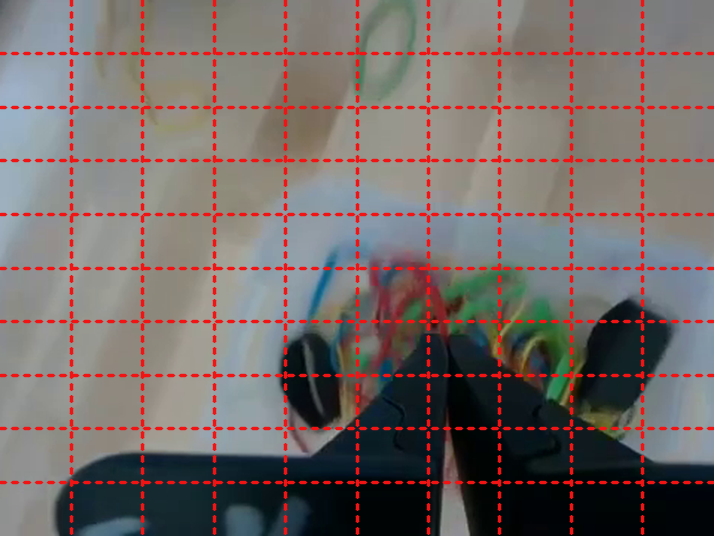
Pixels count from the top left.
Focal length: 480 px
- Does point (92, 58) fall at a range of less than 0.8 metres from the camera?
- yes
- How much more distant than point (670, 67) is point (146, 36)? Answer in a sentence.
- That's about 0.072 metres.
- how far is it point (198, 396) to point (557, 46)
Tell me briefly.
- Estimated: 0.304 metres.
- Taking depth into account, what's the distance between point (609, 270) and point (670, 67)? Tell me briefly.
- 0.132 metres or so.
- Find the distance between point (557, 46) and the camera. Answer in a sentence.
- The depth is 0.293 metres.
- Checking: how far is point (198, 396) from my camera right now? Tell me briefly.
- 0.286 metres or so.
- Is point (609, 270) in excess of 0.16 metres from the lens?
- yes
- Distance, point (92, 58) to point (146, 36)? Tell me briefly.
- About 0.042 metres apart.
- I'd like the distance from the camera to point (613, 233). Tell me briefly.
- Approximately 0.263 metres.
